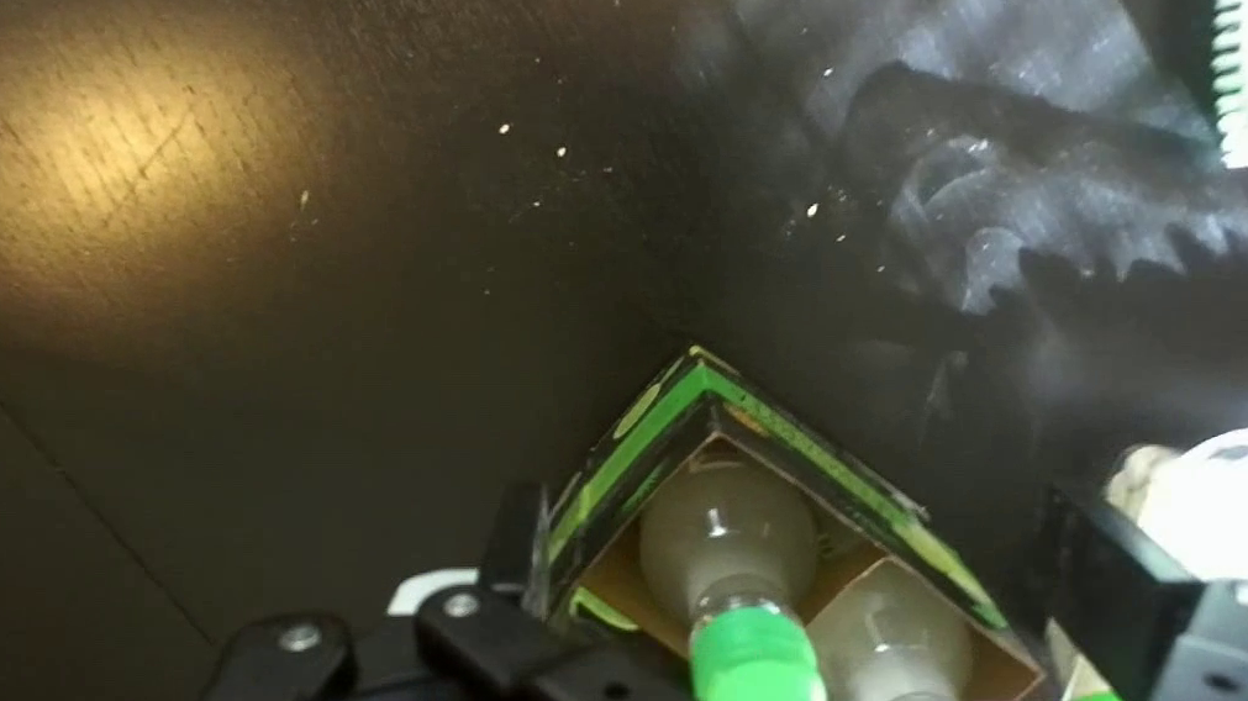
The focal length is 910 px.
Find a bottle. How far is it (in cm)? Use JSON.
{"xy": [725, 521], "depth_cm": 23.0}
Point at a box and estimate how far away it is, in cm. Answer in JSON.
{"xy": [698, 410], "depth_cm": 24.8}
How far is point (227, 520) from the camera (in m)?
0.36
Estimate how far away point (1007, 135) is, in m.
0.30
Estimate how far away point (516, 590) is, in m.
0.13
